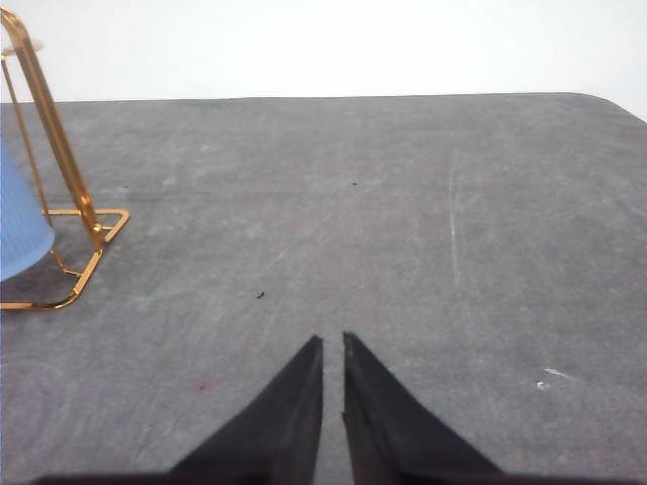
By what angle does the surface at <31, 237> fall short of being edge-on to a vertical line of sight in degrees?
10°

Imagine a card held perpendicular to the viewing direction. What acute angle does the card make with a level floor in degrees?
56°

